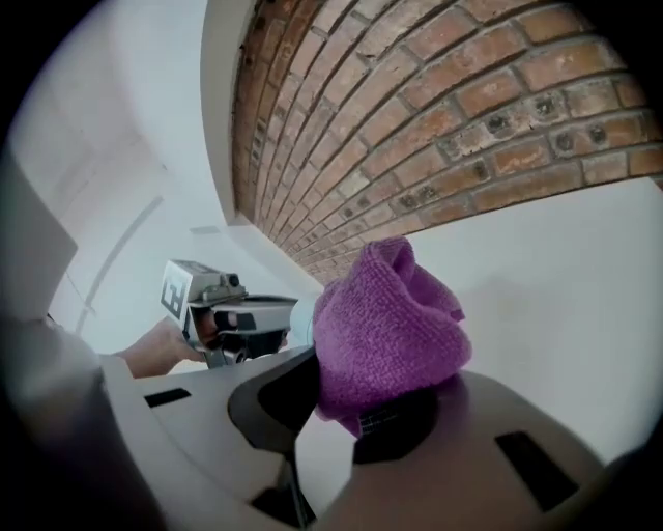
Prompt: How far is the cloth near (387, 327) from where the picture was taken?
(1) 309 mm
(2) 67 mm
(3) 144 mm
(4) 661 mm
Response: 2

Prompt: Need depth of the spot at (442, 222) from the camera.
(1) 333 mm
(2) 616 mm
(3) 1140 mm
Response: 1

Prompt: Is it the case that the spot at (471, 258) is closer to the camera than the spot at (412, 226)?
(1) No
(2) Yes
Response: 2

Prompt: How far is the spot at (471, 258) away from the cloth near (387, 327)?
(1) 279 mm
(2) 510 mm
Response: 1

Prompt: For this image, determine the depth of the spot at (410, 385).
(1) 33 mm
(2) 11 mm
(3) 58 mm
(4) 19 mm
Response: 3

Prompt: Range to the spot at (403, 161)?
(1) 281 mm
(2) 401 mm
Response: 1

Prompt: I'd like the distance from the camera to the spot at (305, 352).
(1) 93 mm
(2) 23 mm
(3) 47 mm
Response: 1

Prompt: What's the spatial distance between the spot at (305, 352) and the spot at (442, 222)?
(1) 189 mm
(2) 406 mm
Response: 2

